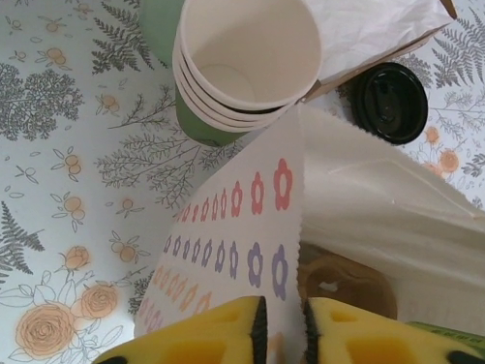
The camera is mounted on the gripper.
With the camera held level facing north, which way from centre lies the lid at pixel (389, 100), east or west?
east
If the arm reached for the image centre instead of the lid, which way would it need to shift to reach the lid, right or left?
right
